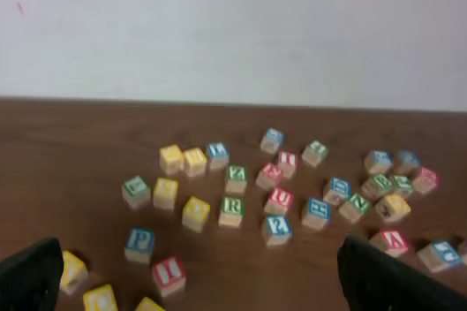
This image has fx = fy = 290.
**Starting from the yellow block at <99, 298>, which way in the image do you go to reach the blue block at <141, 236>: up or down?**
up

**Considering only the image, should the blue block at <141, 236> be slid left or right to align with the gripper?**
right

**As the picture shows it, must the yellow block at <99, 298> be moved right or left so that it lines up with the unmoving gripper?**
right

